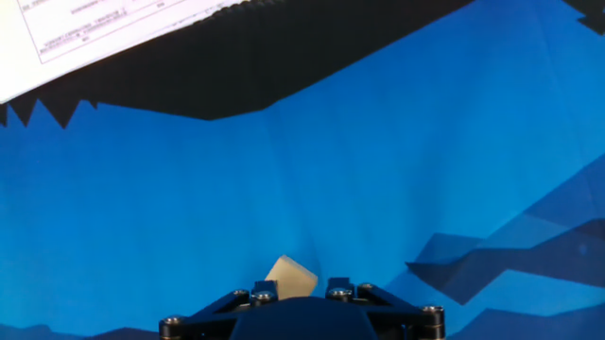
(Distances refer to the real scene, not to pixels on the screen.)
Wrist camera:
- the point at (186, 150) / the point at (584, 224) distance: 11.6 inches
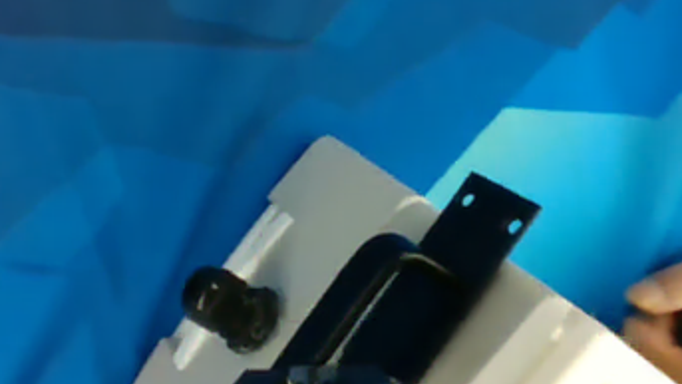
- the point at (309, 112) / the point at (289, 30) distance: 1.6 inches
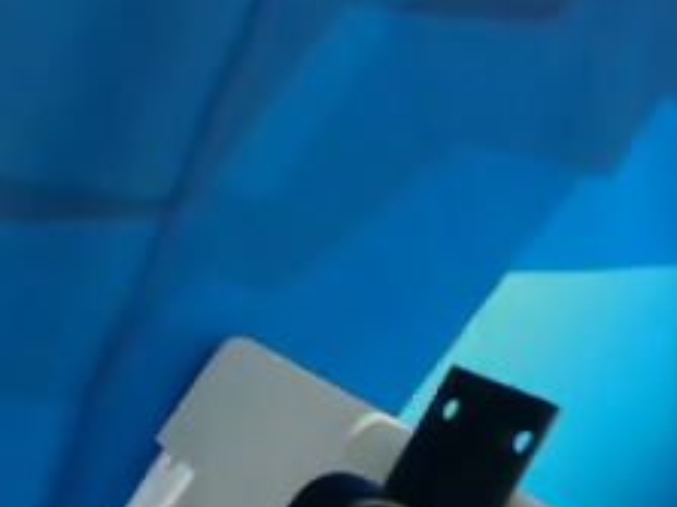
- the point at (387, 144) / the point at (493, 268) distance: 2.7 inches
